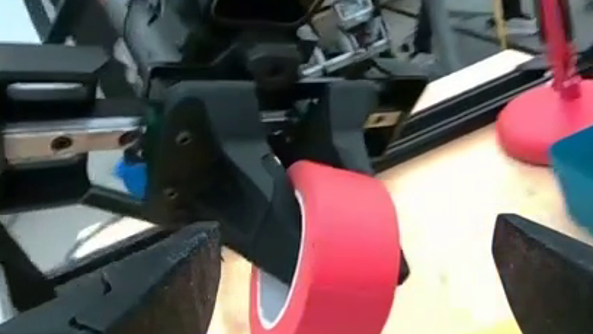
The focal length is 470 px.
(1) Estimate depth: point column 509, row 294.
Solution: roughly 0.097 m
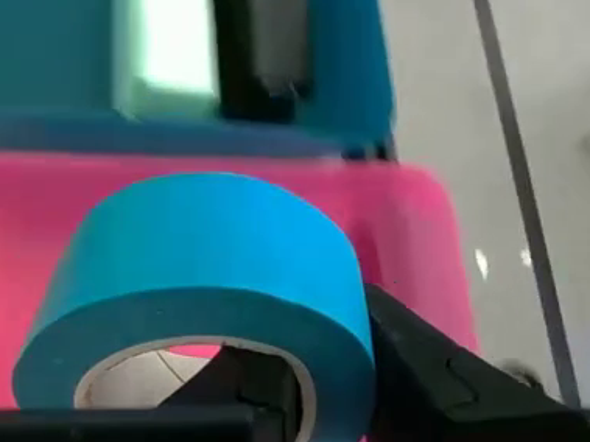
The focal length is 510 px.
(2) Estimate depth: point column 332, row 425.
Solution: roughly 0.083 m
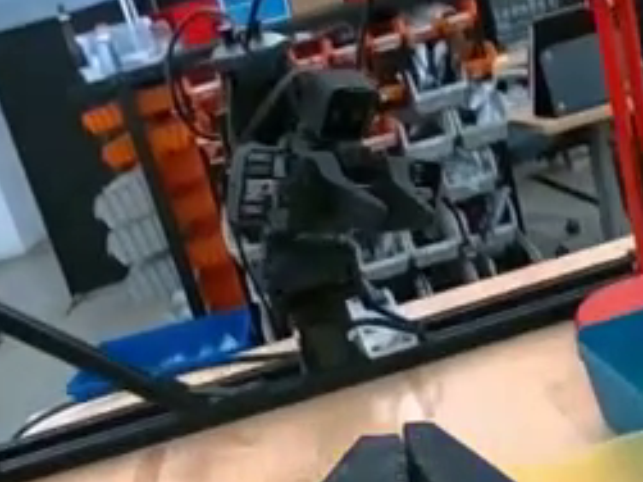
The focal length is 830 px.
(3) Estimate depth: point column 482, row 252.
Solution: roughly 2.417 m
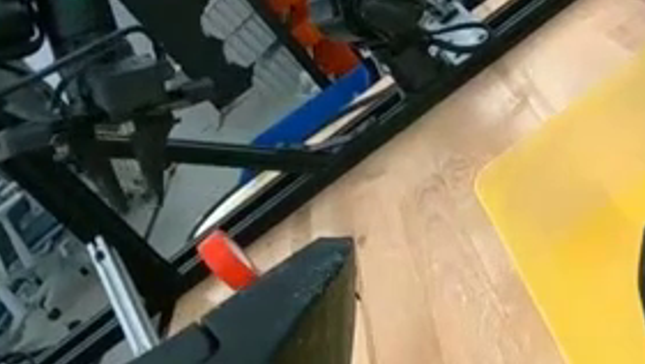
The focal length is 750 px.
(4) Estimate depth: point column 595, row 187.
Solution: roughly 0.448 m
